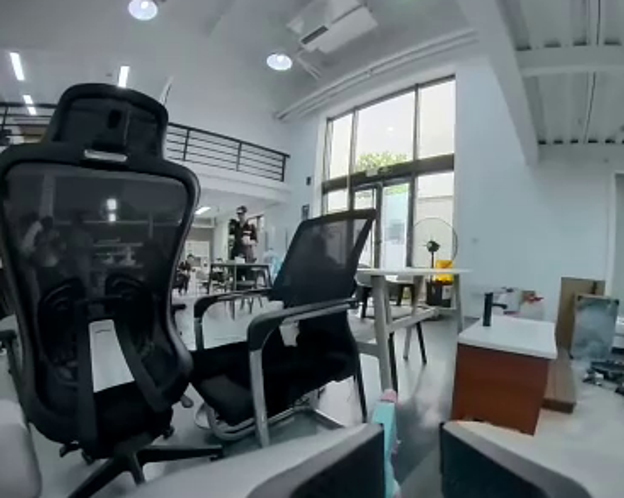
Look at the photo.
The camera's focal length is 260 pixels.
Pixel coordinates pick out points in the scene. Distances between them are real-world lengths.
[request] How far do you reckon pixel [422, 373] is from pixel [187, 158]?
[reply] about 569 centimetres
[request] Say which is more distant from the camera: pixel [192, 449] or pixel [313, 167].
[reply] pixel [313, 167]
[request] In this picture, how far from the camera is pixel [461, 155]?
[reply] about 327 centimetres
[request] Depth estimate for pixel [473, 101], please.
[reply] about 314 centimetres
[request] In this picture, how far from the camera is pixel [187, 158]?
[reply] about 531 centimetres
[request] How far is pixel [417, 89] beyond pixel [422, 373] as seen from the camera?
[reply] about 260 centimetres
